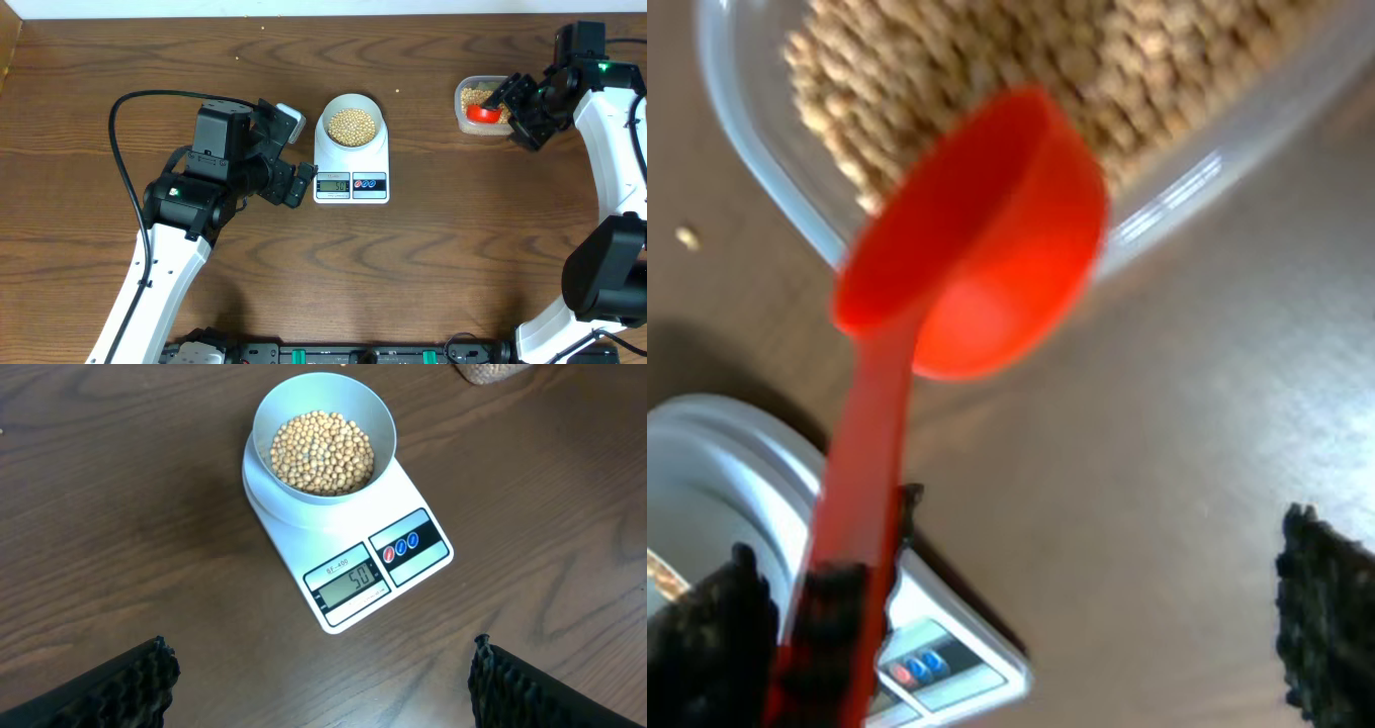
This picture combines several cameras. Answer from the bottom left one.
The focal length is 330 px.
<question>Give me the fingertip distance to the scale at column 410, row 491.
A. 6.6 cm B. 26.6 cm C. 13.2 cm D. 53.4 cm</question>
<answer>B.</answer>
